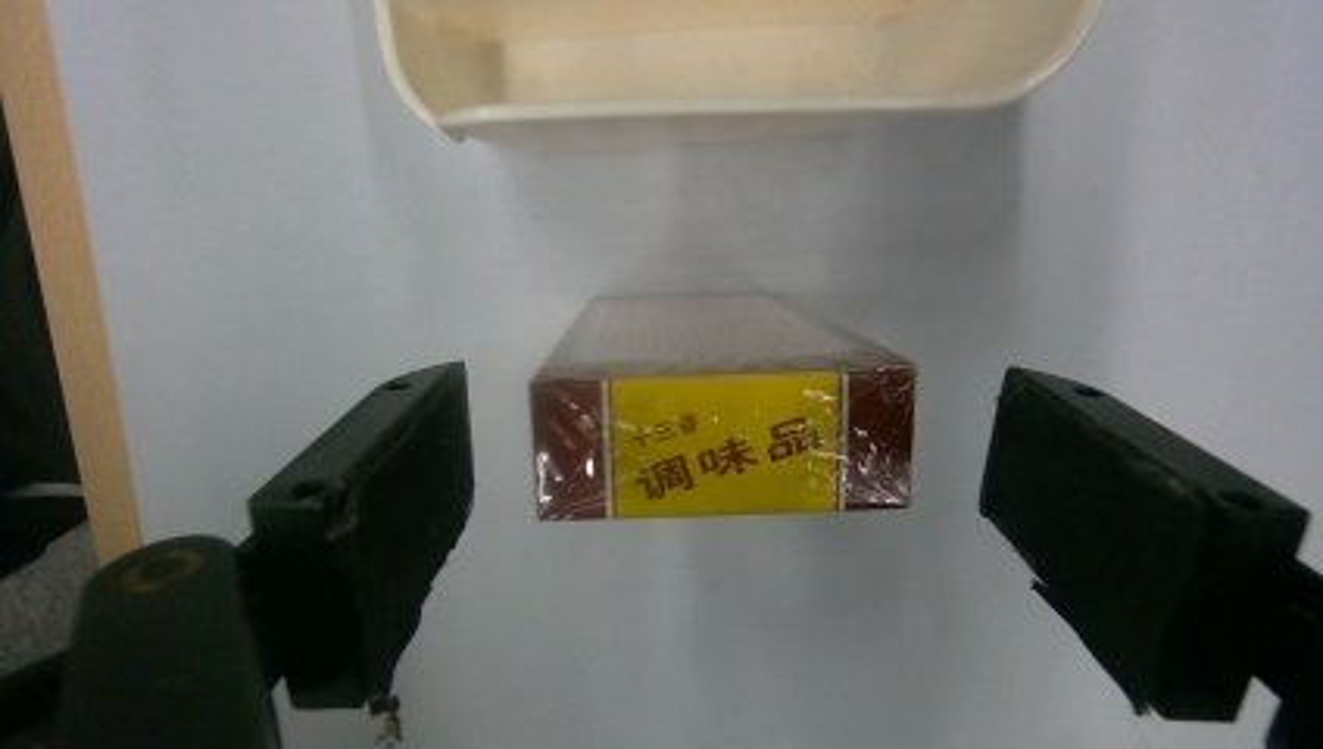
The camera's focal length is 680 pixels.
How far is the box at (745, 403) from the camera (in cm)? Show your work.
Actual size ≈ 5.7 cm
Endpoints: (531, 410), (912, 398)
Size in pixels = √((912 - 531)² + (410 - 398)²) = 381 px
Distance = focal length · actual size / size in pixels = 680 · 5.7 / 381 = 10.2 cm
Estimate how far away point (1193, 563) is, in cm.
6.4
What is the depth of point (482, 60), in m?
0.20
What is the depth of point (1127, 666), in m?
0.07
